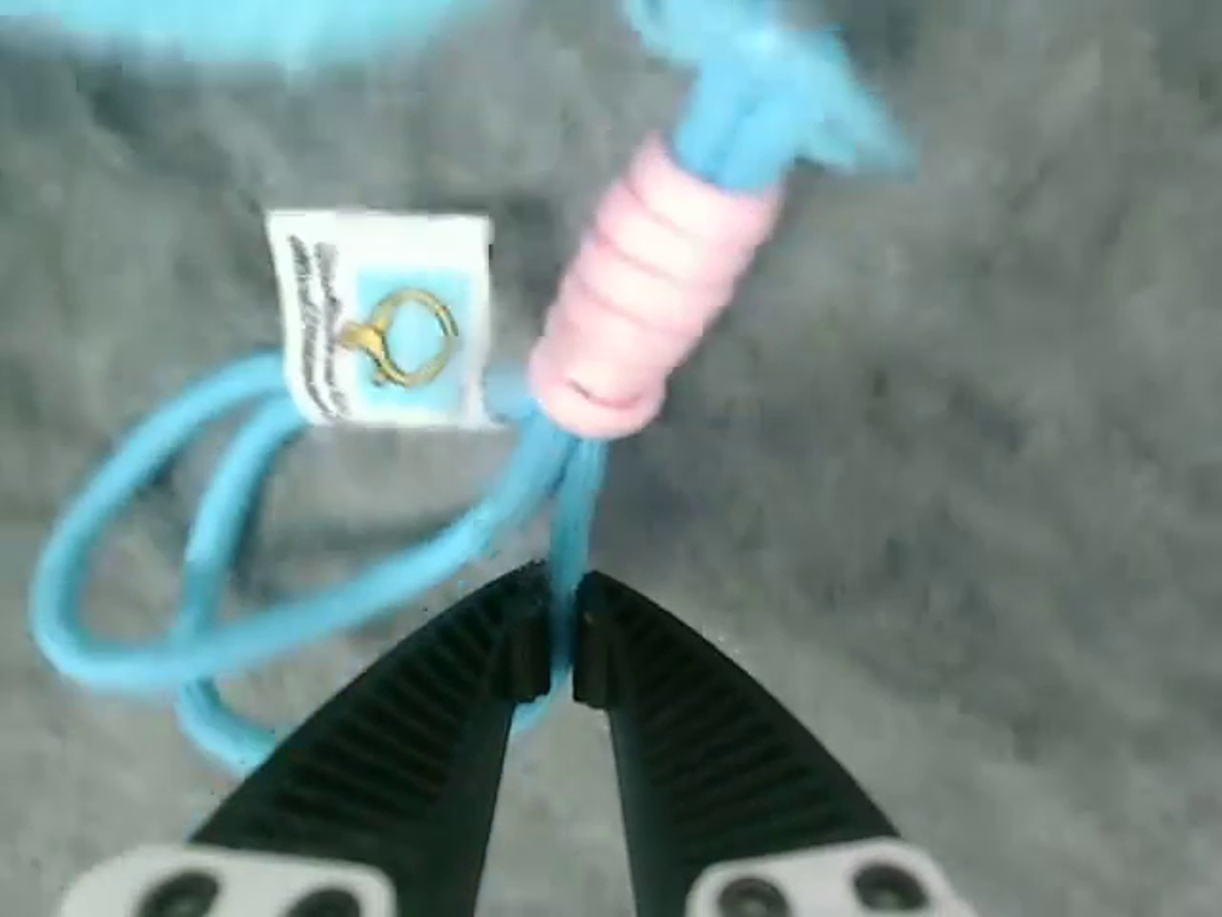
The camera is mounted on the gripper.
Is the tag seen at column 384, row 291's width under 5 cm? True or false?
True
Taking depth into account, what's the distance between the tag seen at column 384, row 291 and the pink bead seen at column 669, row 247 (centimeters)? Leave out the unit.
4.2
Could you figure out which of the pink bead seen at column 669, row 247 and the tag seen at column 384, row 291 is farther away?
tag
